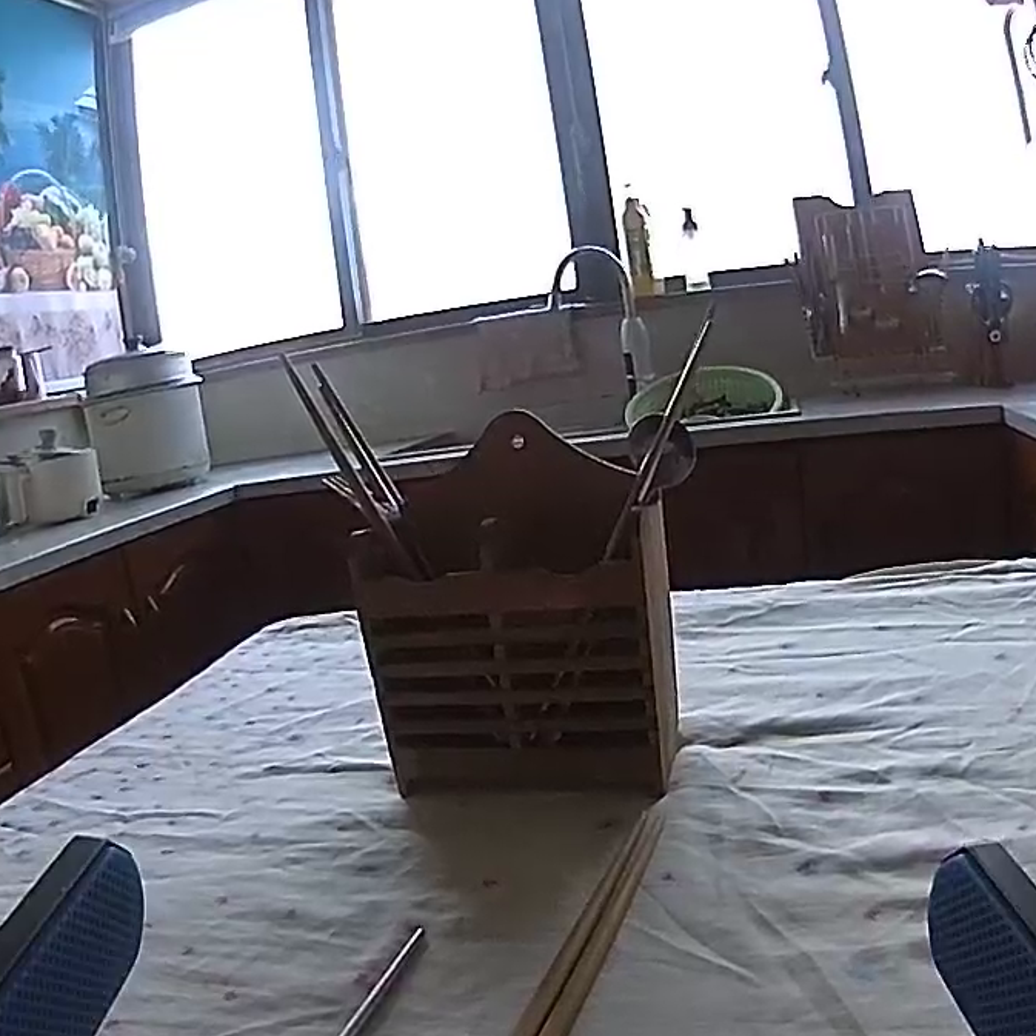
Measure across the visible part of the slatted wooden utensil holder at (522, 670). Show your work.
True size ~ 19.1 cm
Edge pixels: (501, 416), (523, 786)
Apparent size = sqrt((523 - 501)**2 + (786 - 416)**2) = 371 px
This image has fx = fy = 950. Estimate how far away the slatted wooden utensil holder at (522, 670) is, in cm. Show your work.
Depth = focal length * true size / apparent size = 950 * 19.1 / 371 = 48.9 cm
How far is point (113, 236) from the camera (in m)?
2.451
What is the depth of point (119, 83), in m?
2.380
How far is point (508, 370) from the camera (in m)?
2.168
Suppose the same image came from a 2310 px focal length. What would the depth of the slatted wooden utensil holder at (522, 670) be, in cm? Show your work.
Depth = focal length * true size / apparent size = 2310 * 19.1 / 371 = 118.9 cm
